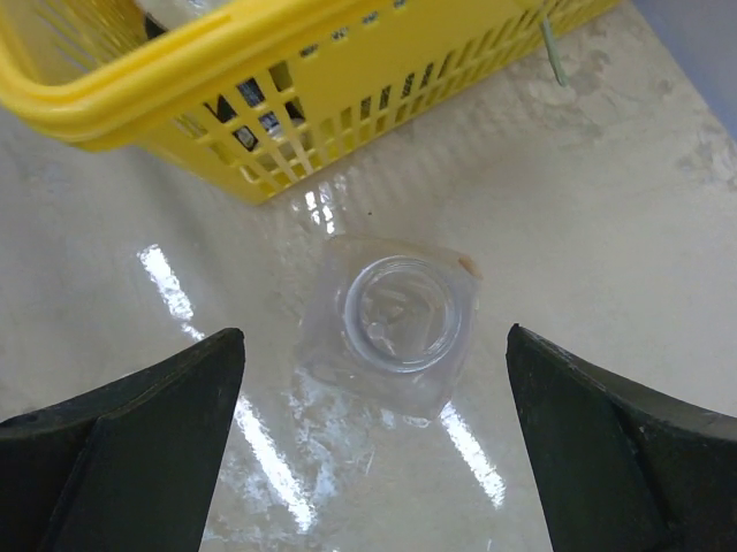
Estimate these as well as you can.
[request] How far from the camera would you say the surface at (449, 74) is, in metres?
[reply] That's 0.321 m.
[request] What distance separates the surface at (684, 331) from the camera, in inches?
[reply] I'd estimate 15.0 in.
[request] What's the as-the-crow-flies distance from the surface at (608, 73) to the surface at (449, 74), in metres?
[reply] About 0.182 m.
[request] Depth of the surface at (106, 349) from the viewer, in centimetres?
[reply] Estimated at 36.4 cm.
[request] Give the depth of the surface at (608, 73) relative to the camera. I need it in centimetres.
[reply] Depth: 40.4 cm.
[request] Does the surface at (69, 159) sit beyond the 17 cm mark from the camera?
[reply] Yes
